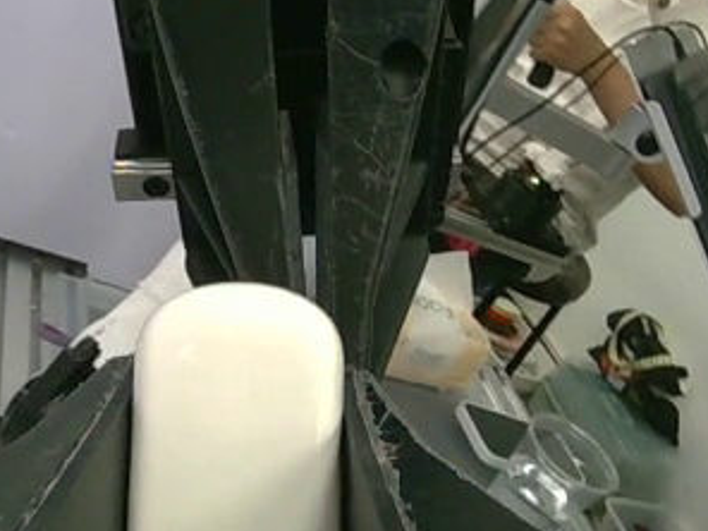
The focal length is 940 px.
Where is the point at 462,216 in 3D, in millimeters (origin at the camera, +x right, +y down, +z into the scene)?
(156, -71, 1389)

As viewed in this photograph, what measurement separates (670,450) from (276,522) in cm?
249.2

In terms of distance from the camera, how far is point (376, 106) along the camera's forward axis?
6.11 inches

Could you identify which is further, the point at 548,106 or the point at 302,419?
the point at 548,106

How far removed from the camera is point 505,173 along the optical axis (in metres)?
1.458

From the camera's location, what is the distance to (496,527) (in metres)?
0.085

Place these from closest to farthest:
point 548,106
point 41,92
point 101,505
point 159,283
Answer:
point 101,505 < point 159,283 < point 41,92 < point 548,106

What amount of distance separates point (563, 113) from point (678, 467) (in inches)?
72.36

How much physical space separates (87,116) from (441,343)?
38.6 centimetres

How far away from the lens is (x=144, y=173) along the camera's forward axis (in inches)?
7.98

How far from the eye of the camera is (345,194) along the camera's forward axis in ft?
0.510

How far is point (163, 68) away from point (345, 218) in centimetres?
3.9

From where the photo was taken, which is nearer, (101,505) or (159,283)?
(101,505)

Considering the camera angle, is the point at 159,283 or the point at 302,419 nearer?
the point at 302,419

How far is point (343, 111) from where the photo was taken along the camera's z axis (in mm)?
155

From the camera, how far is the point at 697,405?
2414mm

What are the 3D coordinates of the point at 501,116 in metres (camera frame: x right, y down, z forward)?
(0.119, -0.122, 0.786)

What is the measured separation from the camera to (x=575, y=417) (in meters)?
2.352

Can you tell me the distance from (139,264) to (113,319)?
0.343 metres

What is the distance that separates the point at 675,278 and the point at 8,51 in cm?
218.4

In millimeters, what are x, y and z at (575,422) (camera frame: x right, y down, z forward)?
(534, 381, 2336)

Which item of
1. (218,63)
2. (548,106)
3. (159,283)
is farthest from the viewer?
(548,106)

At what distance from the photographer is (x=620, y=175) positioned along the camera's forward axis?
0.839 metres
